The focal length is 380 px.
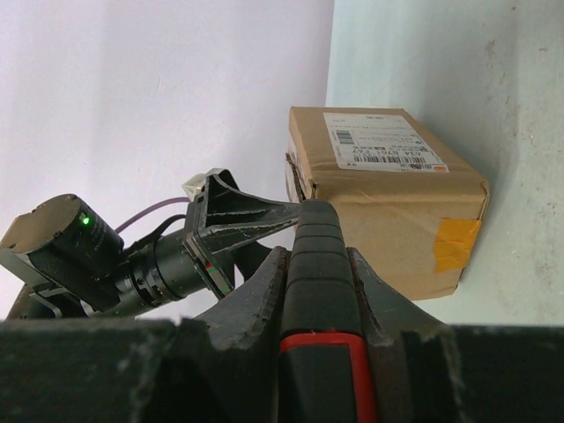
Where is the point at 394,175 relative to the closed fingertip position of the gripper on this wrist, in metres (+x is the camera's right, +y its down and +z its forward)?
(0.058, -0.041, 0.087)

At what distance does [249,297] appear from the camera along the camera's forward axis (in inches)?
3.87

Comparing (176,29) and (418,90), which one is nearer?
(418,90)

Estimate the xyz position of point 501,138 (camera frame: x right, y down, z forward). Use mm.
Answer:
(153, -51, 249)

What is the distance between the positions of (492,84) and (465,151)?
0.053m

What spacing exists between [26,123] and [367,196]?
2.374 ft

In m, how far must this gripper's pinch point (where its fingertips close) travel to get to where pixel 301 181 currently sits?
0.133

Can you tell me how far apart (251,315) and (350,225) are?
6.31 inches

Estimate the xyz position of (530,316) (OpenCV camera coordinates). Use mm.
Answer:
(148, 63, 212)

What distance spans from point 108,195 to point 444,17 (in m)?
0.652

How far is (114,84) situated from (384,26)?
1.725 ft

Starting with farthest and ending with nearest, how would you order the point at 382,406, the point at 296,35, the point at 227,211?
the point at 296,35
the point at 227,211
the point at 382,406

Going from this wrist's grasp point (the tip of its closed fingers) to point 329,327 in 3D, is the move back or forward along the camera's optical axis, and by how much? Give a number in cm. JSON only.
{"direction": "back", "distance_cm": 6.4}

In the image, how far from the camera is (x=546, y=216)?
0.206 m

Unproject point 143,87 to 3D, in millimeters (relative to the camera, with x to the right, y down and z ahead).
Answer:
(-267, -241, 764)

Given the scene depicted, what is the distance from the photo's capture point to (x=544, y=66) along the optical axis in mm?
217

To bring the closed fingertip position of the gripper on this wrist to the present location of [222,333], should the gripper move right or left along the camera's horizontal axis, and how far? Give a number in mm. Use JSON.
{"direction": "left", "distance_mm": 25}

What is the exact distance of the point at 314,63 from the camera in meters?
0.833

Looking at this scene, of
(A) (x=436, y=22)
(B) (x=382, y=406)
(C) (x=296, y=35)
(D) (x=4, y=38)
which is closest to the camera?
(B) (x=382, y=406)

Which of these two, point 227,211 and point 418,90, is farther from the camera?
point 418,90

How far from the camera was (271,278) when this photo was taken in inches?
4.42

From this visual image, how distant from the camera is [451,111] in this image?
313 millimetres

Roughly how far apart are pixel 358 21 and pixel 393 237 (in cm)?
48.0

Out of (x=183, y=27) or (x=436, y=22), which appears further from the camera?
(x=183, y=27)

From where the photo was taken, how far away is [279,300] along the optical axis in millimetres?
105

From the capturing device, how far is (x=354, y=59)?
60.0cm

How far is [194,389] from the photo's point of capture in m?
0.050
